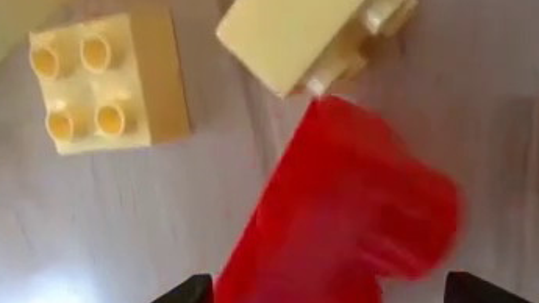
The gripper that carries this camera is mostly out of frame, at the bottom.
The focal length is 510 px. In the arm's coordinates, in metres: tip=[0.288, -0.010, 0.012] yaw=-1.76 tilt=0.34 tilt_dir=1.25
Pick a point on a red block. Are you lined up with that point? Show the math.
Red block: at (352, 224)
Spot straight below the gripper: (332, 292)
Error right in the image ≈ 0.004 m
Error up in the image ≈ 0.016 m
Image right, in the arm's axes = (cos(yaw), sin(yaw)) = (cos(-1.76), sin(-1.76)) = (-0.188, -0.982)
Image up, in the arm's axes = (-sin(yaw), cos(yaw)) = (0.982, -0.188)
Move = error right × image right + error up × image up = 0.004 × (-0.188, -0.982) + 0.016 × (0.982, -0.188) = (0.015, -0.007) m
Goal = tip + move = (0.288, -0.010) + (0.015, -0.007) = (0.303, -0.017) m
Distance to move = √(0.015² + (-0.007)²) = 0.017 m
Lined up (within 0.02 m)? 0.017 < 0.02, so yes
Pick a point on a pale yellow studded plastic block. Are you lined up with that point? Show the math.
Pale yellow studded plastic block: at (105, 66)
Spot straight below the gripper: (332, 292)
Error right in the image ≈ -0.058 m
Error up in the image ≈ 0.047 m
Image right, in the arm's axes = (cos(yaw), sin(yaw)) = (cos(-1.76), sin(-1.76)) = (-0.188, -0.982)
Image up, in the arm's axes = (-sin(yaw), cos(yaw)) = (0.982, -0.188)
Move = error right × image right + error up × image up = -0.058 × (-0.188, -0.982) + 0.047 × (0.982, -0.188) = (0.057, 0.048) m
Goal = tip + move = (0.288, -0.010) + (0.057, 0.048) = (0.345, 0.038) m
Distance to move = √(0.057² + 0.048²) = 0.075 m
Lined up (within 0.02 m)? 0.075 ≥ 0.02, so no
